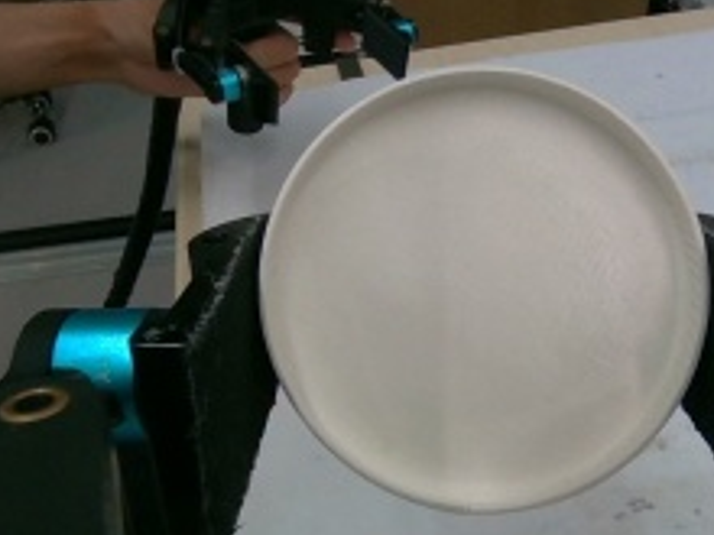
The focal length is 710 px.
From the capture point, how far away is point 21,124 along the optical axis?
2.105m

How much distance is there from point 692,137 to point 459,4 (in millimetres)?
1553

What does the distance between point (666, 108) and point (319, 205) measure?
1.552ft

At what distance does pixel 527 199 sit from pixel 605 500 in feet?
0.673

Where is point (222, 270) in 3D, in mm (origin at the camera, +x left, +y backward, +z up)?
(17, -92, -1)

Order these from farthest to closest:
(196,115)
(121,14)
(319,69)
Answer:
(319,69) → (196,115) → (121,14)

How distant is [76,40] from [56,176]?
152.1cm

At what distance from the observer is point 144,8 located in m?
0.434

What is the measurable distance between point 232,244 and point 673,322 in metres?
0.061

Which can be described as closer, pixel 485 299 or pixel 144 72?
pixel 485 299

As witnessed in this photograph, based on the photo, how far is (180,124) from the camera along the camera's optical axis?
0.557 m

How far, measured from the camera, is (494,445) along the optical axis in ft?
0.301

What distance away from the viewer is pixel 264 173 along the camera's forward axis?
1.576ft

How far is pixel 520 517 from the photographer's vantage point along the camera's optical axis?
10.25 inches

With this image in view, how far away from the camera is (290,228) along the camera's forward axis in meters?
0.099

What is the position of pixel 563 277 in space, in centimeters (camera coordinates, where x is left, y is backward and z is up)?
(-2.8, -9.4, -0.1)

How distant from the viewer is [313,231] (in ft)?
0.324

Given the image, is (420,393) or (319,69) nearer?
(420,393)

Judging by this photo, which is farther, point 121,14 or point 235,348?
point 121,14

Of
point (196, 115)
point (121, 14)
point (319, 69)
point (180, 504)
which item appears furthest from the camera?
point (319, 69)

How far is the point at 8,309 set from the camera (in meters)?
1.423

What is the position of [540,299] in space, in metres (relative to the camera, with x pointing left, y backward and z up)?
(-0.025, -0.094, -0.004)

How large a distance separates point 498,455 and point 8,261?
1.645m
